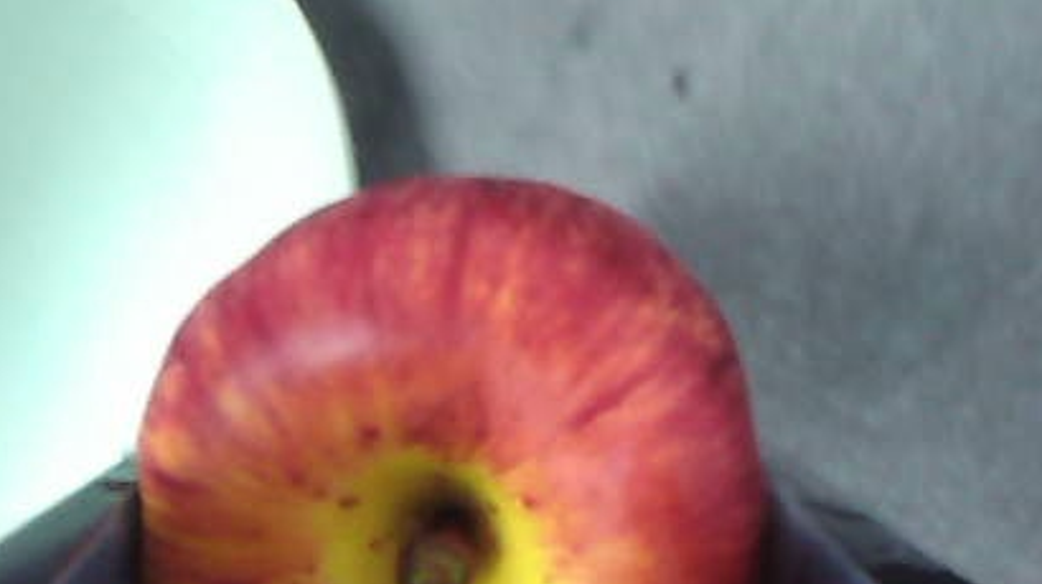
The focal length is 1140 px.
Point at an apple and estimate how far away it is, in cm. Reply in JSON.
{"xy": [453, 488], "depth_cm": 11.2}
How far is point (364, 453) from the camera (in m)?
0.109
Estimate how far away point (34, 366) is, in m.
0.262
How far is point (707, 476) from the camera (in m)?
0.108
